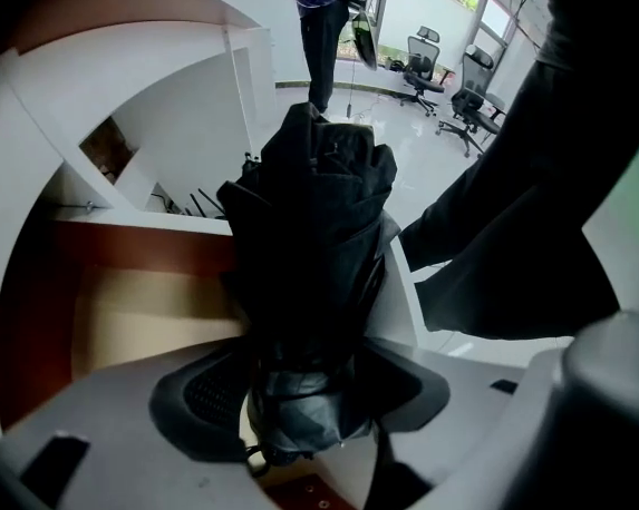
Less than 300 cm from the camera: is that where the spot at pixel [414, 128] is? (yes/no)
Yes.
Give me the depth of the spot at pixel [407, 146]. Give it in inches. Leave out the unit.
56.1
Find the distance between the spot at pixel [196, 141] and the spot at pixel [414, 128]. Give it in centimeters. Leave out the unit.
225.7
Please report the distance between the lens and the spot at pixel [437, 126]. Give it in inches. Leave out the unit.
69.1
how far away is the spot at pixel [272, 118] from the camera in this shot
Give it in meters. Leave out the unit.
1.176
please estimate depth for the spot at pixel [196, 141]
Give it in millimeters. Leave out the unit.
442
